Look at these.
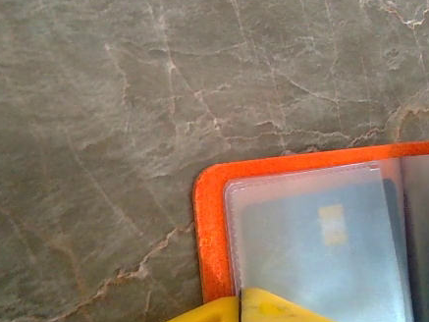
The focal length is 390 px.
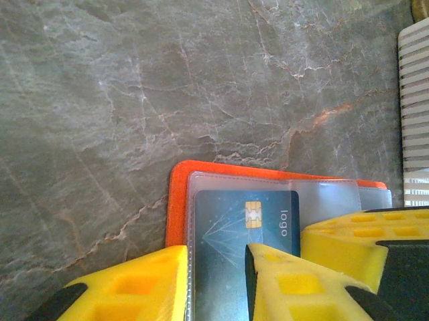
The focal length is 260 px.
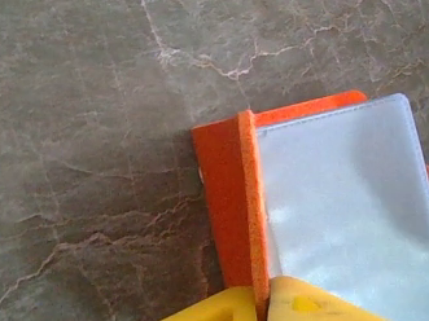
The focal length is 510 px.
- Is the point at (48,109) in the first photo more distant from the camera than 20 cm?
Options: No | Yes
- No
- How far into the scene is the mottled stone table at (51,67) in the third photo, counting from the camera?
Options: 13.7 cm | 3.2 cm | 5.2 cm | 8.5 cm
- 13.7 cm
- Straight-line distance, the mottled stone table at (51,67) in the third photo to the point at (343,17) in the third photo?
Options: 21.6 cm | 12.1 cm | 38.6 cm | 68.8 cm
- 12.1 cm
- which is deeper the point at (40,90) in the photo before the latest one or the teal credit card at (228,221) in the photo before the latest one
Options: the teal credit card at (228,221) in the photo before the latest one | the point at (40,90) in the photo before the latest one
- the teal credit card at (228,221) in the photo before the latest one
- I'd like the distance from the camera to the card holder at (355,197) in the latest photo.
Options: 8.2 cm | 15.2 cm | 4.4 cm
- 15.2 cm
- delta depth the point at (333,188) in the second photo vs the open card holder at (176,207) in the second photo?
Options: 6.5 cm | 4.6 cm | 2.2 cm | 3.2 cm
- 4.6 cm
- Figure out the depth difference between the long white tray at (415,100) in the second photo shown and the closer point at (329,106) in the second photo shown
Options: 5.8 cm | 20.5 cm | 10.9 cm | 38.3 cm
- 5.8 cm
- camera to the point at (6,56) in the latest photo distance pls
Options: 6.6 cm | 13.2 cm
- 13.2 cm
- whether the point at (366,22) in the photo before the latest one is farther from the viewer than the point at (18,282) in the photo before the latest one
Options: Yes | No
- Yes
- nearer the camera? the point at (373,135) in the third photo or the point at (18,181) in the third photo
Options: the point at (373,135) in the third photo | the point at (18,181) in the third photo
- the point at (18,181) in the third photo
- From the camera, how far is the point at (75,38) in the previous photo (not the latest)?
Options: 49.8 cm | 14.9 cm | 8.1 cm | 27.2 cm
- 8.1 cm
